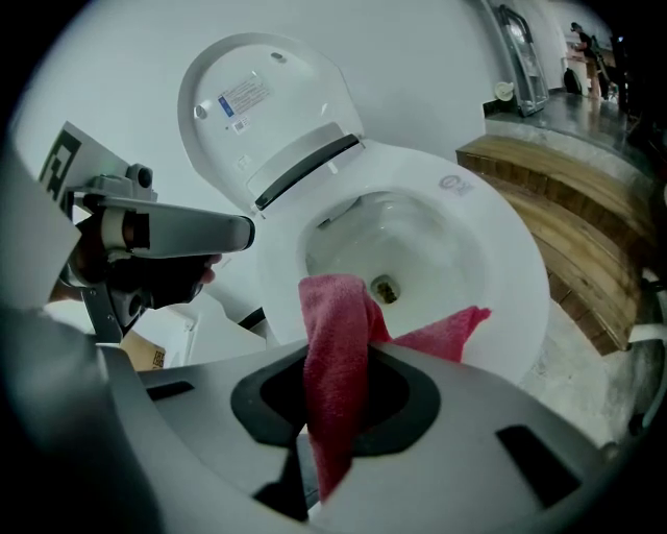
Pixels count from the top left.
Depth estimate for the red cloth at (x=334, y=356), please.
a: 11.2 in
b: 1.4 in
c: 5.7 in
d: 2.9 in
d
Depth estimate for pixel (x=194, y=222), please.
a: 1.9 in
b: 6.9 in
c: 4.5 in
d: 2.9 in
d
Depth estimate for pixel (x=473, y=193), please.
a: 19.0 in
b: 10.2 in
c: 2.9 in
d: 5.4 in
d
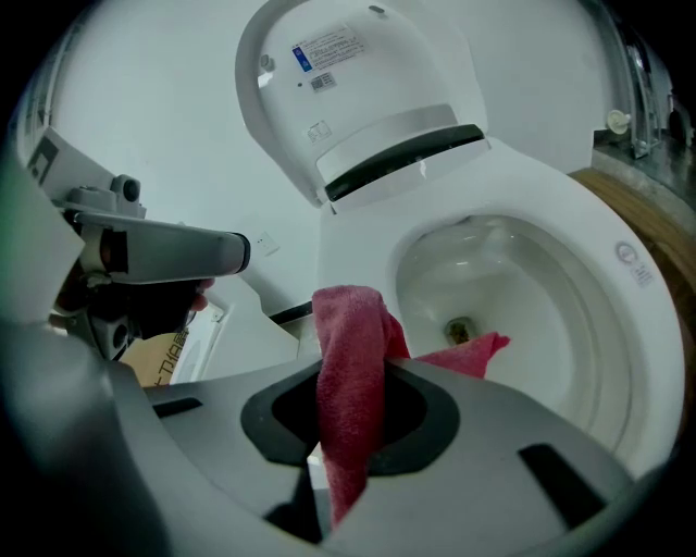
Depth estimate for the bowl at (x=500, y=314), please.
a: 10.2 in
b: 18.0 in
a
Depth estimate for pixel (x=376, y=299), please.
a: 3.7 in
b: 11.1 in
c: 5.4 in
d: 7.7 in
a
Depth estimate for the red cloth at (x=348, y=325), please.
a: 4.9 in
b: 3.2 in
b
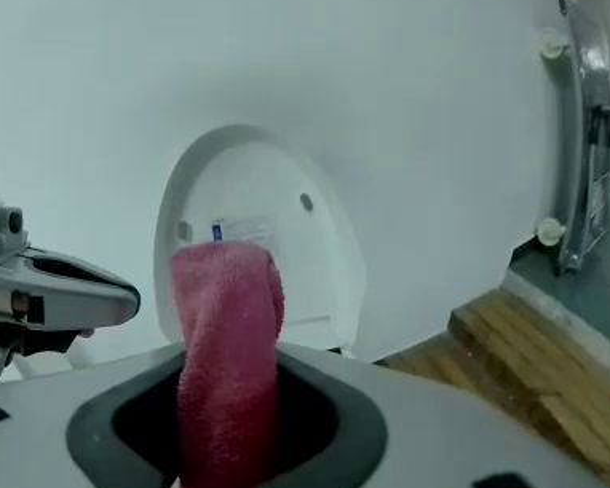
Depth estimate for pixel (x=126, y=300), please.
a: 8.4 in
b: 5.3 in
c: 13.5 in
b
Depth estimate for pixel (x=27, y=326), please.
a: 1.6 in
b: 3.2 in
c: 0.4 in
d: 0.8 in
b
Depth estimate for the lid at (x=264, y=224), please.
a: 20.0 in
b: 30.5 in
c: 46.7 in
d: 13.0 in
a
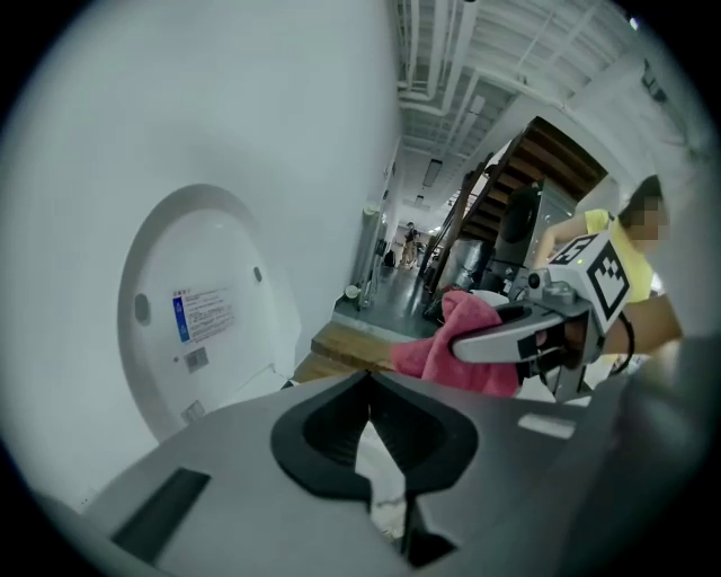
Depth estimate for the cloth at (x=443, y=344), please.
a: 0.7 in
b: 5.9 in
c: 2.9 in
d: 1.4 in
b
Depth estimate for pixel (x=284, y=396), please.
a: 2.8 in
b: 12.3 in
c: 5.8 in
a
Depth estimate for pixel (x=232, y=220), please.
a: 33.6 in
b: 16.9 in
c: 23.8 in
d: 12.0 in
d
